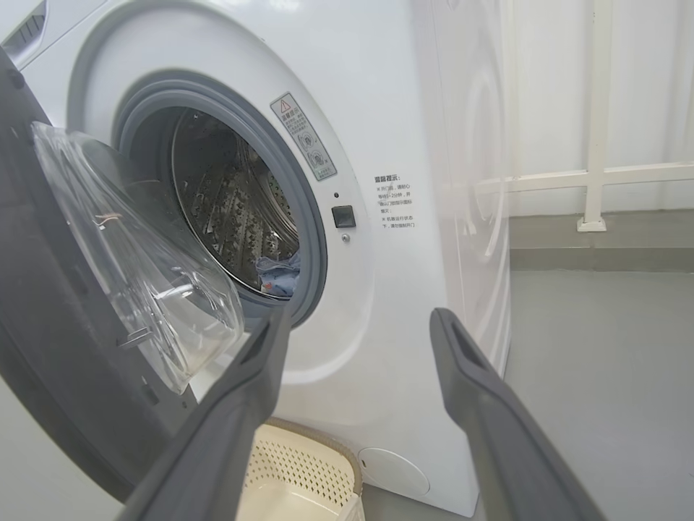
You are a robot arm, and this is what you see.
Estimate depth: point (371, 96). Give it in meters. 0.279 meters
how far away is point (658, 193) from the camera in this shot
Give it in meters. 1.131 meters
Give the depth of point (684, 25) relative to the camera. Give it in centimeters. 93.7 centimeters
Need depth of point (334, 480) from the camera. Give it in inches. 20.9 inches
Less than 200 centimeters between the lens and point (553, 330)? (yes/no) yes
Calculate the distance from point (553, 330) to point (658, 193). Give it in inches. 27.3 inches
